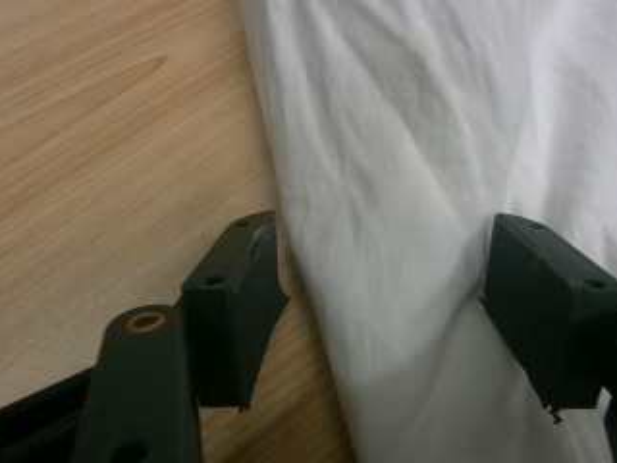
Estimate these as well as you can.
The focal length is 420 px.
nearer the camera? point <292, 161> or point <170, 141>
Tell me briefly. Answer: Point <292, 161> sits closer.
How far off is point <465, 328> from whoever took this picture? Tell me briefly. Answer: Around 3.7 in.
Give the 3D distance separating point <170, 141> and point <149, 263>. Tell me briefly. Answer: Best guess: 1.4 in.
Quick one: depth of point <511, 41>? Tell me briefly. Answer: Its depth is about 5.0 in.
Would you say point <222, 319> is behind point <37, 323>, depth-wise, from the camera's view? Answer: No
